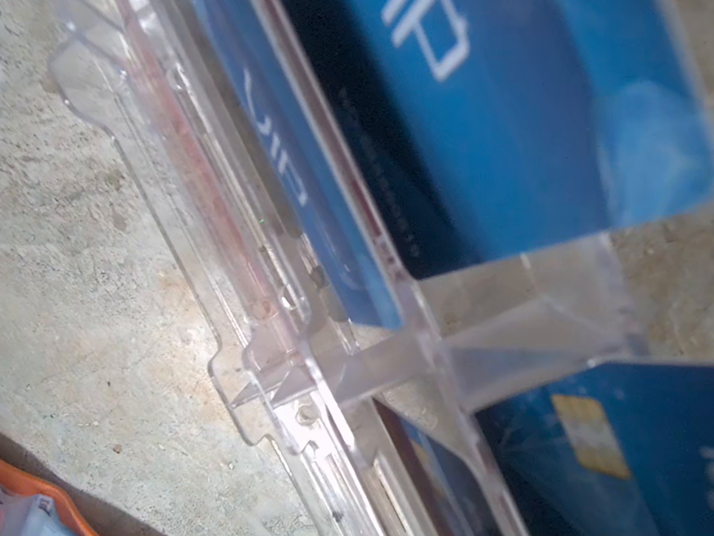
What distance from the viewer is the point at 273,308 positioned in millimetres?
168

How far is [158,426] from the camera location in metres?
0.186

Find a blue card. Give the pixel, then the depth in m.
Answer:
[696, 516], 0.052 m

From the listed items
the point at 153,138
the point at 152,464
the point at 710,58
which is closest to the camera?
the point at 710,58

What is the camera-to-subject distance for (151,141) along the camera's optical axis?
16.9cm

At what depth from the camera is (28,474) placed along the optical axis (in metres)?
0.205

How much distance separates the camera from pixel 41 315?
0.190 metres

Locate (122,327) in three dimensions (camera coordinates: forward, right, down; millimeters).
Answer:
(183, -84, 21)

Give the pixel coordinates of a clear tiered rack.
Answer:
(313,362)

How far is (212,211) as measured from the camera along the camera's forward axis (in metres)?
0.168

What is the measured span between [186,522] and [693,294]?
191 millimetres

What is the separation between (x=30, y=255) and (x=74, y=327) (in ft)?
0.093

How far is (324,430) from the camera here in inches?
6.73

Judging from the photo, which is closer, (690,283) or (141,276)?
(690,283)

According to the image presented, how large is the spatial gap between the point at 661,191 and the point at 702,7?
12.1 cm

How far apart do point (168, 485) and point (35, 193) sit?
4.33 inches

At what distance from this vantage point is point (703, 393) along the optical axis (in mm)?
47

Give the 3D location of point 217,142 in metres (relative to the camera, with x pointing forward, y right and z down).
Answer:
(0.164, -0.044, -0.037)

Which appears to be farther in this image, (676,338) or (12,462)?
(12,462)
